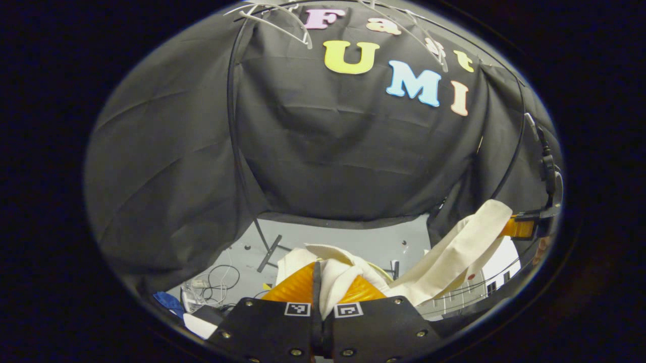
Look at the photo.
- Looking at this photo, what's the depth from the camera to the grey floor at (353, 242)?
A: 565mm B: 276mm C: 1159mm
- C
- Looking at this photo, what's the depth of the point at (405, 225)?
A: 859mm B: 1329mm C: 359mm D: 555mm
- B
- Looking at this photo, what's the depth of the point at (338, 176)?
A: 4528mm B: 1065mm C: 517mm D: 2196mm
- B
